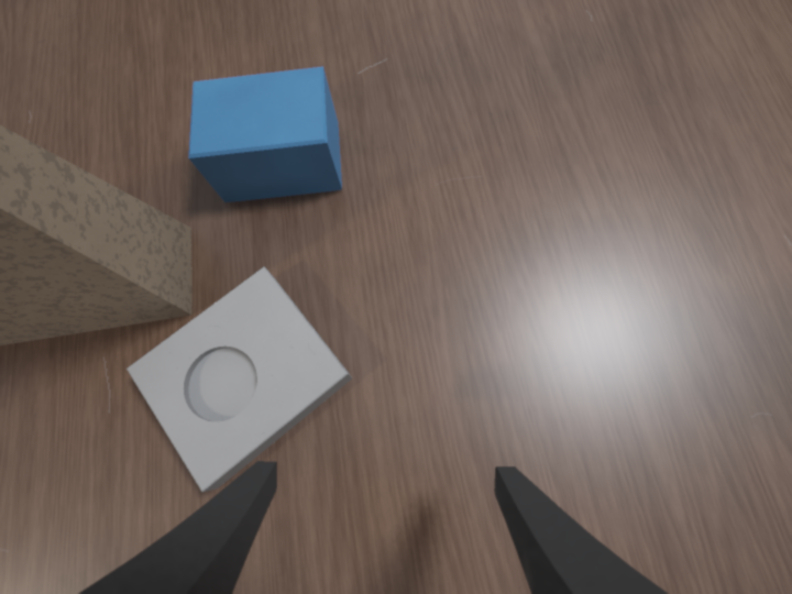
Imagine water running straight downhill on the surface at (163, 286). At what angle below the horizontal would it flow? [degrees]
90
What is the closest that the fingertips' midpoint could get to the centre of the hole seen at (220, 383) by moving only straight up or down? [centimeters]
7.9
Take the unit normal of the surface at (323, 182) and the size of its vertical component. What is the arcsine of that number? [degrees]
0
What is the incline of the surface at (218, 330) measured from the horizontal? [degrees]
0
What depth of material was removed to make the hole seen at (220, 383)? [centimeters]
0.4
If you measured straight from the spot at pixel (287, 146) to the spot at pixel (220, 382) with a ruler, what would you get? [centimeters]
10.3
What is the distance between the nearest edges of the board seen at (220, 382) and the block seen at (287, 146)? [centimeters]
4.2
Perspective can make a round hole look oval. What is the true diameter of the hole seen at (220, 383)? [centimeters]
3.1
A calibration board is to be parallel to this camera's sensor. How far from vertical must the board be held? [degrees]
72
